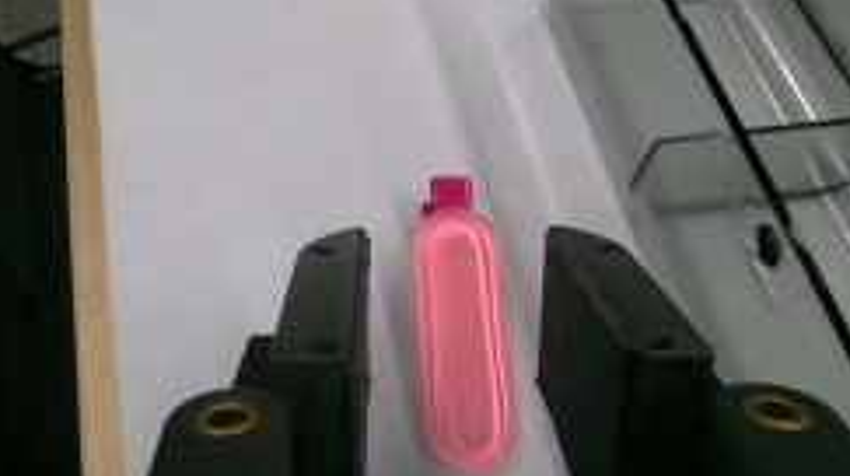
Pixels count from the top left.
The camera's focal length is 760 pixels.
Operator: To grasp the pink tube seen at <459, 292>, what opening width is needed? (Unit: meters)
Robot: I'd put it at 0.014 m.
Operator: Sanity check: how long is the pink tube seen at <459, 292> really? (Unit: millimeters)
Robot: 52 mm, roughly.
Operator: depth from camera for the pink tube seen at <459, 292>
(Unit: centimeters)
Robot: 13.2 cm, roughly.
